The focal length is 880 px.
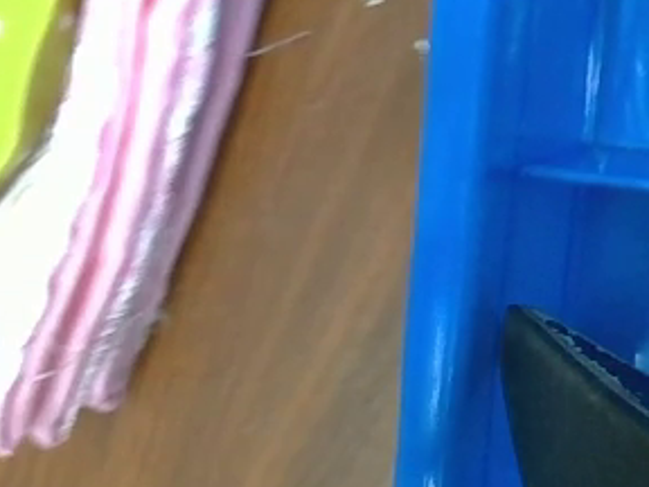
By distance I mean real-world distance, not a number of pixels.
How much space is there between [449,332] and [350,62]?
0.111 metres

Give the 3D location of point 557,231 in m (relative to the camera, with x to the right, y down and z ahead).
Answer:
(0.048, -0.003, 0.185)

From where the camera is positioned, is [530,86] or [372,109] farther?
[372,109]

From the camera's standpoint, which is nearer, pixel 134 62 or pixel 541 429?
pixel 541 429

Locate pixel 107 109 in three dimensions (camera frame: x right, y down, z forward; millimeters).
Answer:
(-59, -36, 235)

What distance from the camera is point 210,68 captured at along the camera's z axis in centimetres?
23.6

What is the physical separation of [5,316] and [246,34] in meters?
0.110

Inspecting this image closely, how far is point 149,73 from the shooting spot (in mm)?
229

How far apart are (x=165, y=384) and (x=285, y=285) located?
0.057 metres

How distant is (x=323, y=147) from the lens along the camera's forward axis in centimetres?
24.0

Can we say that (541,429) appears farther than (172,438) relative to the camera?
No

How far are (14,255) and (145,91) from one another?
0.074 metres

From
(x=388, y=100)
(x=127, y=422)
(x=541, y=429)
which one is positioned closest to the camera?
(x=541, y=429)

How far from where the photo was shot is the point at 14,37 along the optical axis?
270 mm

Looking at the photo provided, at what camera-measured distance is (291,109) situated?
24.3cm

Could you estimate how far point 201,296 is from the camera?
0.878 feet

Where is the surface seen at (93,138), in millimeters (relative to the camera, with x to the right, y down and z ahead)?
(-64, -29, 238)

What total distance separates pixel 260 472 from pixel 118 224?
0.086 metres

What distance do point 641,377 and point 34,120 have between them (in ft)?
0.680

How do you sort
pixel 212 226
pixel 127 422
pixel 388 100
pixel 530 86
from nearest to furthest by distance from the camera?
pixel 530 86
pixel 388 100
pixel 212 226
pixel 127 422

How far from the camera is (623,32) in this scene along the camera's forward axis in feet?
0.632

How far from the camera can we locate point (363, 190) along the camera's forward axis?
0.777ft

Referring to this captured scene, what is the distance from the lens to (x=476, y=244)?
0.140 meters
